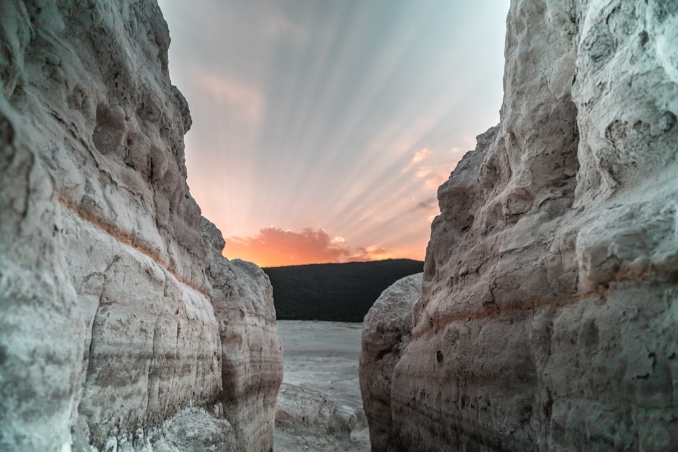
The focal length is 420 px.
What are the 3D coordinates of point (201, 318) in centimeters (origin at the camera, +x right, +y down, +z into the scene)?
(-164, 110, 500)

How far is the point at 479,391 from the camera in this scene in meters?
4.17

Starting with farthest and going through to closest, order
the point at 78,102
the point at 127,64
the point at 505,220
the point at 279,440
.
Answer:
the point at 279,440 → the point at 505,220 → the point at 127,64 → the point at 78,102

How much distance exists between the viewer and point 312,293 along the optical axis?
39.1m

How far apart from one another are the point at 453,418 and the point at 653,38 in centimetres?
401

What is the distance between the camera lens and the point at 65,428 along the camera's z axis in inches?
74.4

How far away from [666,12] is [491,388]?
10.6 ft

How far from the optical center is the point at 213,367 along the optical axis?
543 centimetres

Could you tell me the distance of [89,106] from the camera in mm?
3125

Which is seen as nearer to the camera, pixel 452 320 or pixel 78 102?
pixel 78 102

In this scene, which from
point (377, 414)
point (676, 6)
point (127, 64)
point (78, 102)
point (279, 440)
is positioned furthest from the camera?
point (279, 440)

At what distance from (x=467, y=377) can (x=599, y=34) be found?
3362 millimetres

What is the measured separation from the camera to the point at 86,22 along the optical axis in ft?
10.7

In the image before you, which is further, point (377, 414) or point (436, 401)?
point (377, 414)

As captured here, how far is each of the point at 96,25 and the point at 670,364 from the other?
4.52m

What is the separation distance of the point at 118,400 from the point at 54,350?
4.17 feet

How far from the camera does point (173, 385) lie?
3930mm

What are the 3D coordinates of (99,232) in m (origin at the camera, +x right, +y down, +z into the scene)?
(-1.65, 0.05, 2.87)

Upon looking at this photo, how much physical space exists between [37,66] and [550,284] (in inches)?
157

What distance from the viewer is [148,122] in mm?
4422

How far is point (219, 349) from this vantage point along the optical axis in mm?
5805

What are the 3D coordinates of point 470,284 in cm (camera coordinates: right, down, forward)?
(154, 69, 488)
